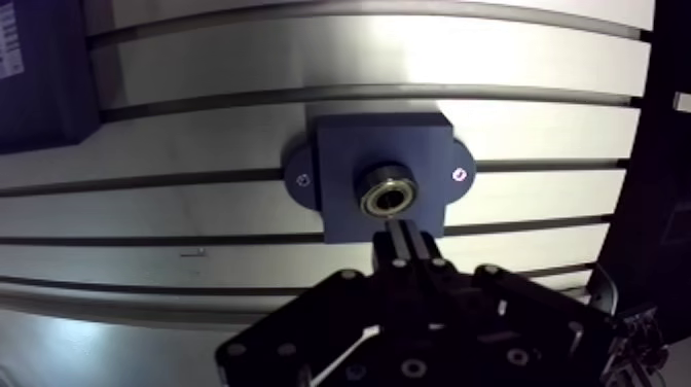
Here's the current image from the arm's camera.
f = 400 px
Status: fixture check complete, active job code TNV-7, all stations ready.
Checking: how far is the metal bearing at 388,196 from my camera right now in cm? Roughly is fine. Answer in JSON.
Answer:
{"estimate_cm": 22}
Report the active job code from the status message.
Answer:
TNV-7
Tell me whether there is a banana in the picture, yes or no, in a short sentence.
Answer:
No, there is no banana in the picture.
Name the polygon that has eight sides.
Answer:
An octagon
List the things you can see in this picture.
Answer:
A dark blue block with round side tabs, a metal ring-shaped part, a slotted metal surface, a black gripper and a dark blue object in the corner are in view.
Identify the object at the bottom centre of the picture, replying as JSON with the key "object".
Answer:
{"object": "black robot gripper"}
